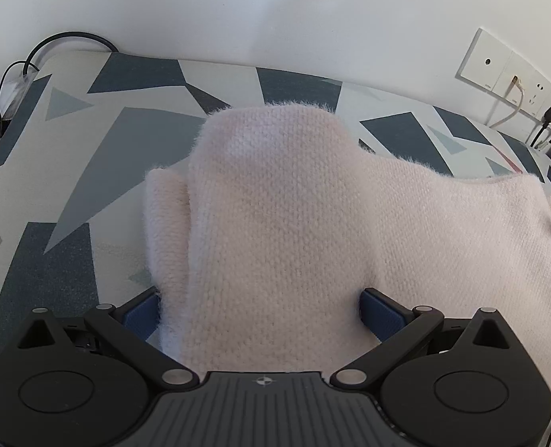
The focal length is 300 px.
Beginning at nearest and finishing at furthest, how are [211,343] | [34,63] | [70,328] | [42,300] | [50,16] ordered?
[70,328]
[211,343]
[42,300]
[50,16]
[34,63]

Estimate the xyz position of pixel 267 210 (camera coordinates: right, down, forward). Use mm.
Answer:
(-4, -6, 138)

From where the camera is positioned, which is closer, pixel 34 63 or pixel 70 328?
pixel 70 328

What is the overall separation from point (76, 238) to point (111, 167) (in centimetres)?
6.6

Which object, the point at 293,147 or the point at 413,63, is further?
the point at 413,63

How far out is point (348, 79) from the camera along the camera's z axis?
0.358m

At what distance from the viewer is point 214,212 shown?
0.444 ft

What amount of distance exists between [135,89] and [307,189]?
0.235 m

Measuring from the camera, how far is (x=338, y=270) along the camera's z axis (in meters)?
0.136

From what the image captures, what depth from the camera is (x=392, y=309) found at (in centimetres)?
10.8

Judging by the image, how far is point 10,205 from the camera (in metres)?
0.161

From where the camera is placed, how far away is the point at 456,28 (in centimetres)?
28.2

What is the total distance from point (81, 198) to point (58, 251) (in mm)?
45

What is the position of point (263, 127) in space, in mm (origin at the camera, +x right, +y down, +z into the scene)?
(-6, -51, 152)

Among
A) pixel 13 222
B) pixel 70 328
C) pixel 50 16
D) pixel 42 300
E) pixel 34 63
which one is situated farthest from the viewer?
pixel 34 63

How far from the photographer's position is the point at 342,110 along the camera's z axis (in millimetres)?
311

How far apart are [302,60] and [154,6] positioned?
195mm

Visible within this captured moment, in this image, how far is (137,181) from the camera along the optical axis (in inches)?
7.78

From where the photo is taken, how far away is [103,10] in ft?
0.770

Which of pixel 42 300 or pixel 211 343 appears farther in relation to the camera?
pixel 42 300

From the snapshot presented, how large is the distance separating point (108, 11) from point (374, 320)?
39.4 centimetres

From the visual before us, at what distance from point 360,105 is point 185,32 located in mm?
228

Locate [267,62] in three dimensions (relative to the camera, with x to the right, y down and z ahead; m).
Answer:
(-0.008, -0.201, 0.331)
